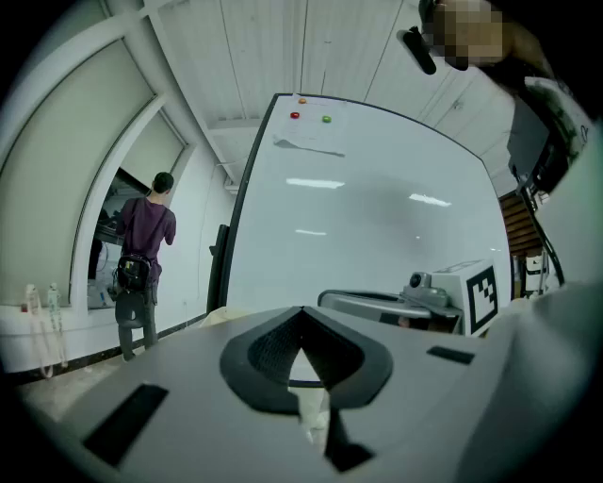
**Question:** Tell me the distance from the viewpoint to pixel (367, 239).
**Answer:** 29.1 cm.

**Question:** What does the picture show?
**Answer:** A fisheye view from a gripper over a pale surface shows a large whiteboard, a person standing with their back turned by a window, and part of another person at the right.

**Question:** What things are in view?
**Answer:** In view are a whiteboard with colored magnets, two people, bottles on a windowsill, a black-and-white square marker, a pale surface and black gripper fingers.

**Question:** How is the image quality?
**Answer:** The wide fisheye view is slightly soft, with dark corners and a pixelated patch at the top right.

**Question:** Depth to the whiteboard at (377, 208), please.
**Answer:** 30.6 cm.

**Question:** Quick one: depth of pixel (265, 141)?
**Answer:** 33.9 cm.

